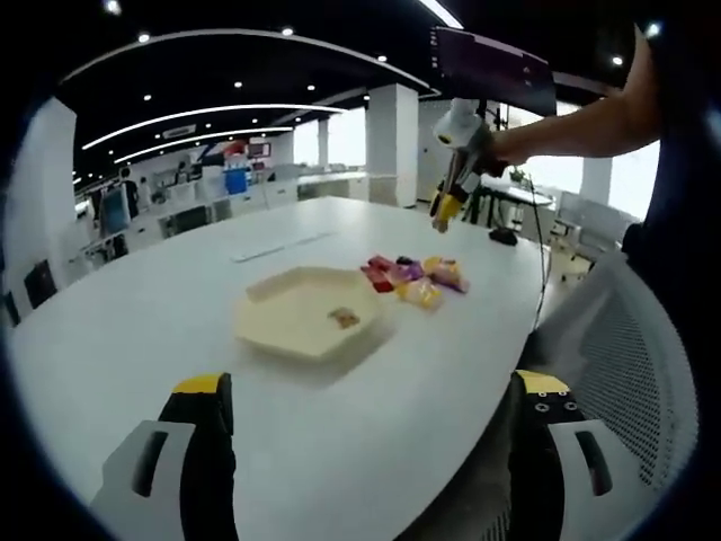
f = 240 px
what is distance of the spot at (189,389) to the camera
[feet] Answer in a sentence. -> Along the camera's viewing axis, the spot at (189,389) is 0.2 feet out.
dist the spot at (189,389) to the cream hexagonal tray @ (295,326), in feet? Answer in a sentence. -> Taking depth into account, the spot at (189,389) and the cream hexagonal tray @ (295,326) are 0.8 feet apart.
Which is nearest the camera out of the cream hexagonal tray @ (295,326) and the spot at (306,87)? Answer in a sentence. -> Between the spot at (306,87) and the cream hexagonal tray @ (295,326), the nearer to the camera turns out to be the cream hexagonal tray @ (295,326).
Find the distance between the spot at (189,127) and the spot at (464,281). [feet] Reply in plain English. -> Straight-line distance, the spot at (189,127) to the spot at (464,281): 22.5 feet.
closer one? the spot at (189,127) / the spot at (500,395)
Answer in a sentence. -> Comparing the spot at (189,127) and the spot at (500,395), the smaller distance from the camera belongs to the spot at (500,395).
